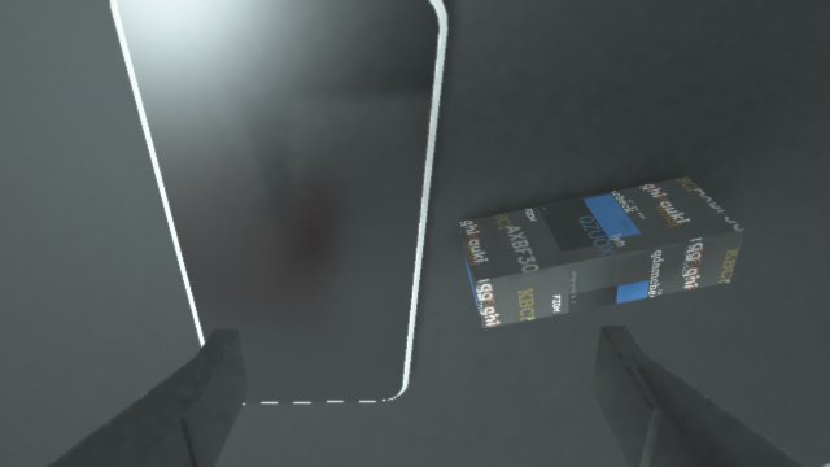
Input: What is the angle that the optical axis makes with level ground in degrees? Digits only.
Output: 53
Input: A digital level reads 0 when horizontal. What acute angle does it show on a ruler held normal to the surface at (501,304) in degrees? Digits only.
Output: 90
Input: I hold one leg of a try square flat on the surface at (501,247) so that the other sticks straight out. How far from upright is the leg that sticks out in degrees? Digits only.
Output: 90
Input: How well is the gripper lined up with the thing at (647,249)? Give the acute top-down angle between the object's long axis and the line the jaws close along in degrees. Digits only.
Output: 10
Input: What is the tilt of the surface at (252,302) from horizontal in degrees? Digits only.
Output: 0
